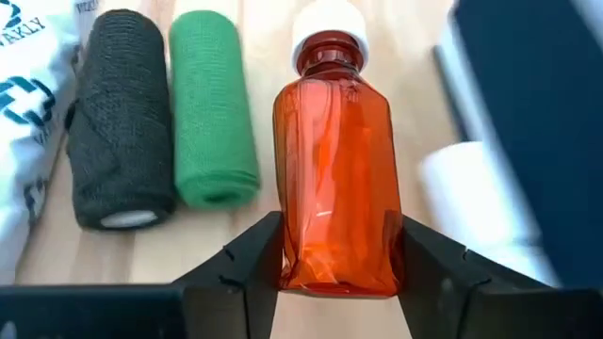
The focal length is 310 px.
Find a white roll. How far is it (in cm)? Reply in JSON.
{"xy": [472, 192], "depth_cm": 14.6}
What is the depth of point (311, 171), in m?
0.092
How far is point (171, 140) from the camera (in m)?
0.148
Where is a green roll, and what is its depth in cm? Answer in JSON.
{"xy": [212, 107], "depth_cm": 14.8}
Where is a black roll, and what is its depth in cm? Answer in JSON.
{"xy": [120, 119], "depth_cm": 13.4}
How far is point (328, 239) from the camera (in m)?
0.086
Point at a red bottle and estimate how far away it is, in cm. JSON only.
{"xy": [336, 203], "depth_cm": 8.9}
